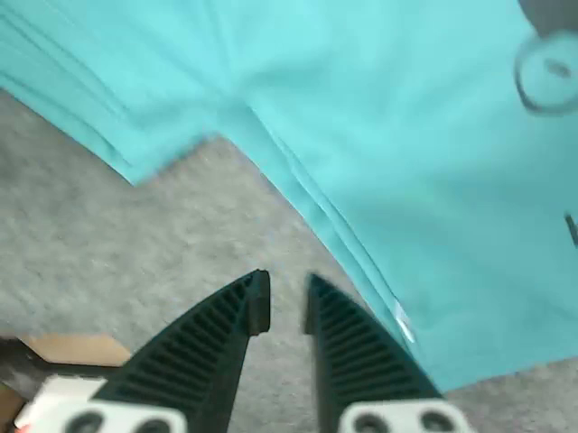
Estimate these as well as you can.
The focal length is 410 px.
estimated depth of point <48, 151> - 17.7 cm
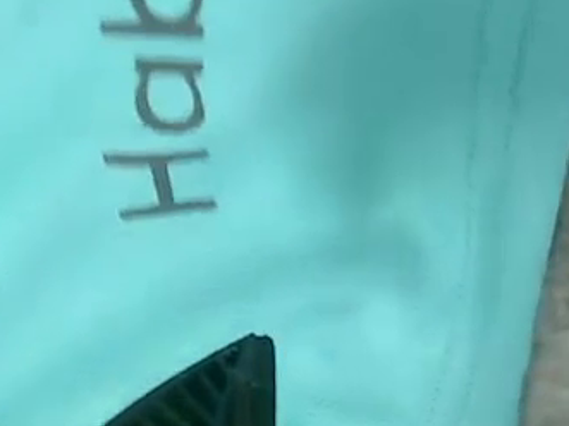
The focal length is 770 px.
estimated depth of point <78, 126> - 14.7 cm
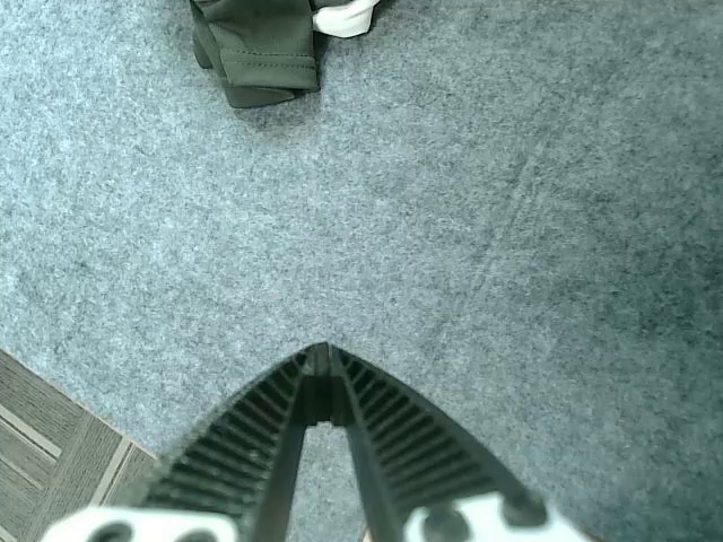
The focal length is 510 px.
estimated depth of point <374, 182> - 28.4 cm
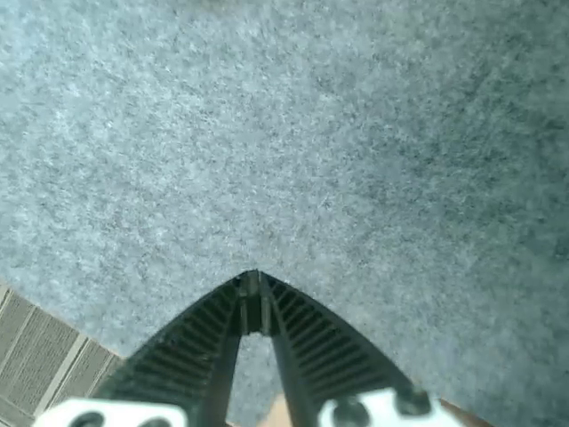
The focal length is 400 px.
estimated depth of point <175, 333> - 10.1 cm
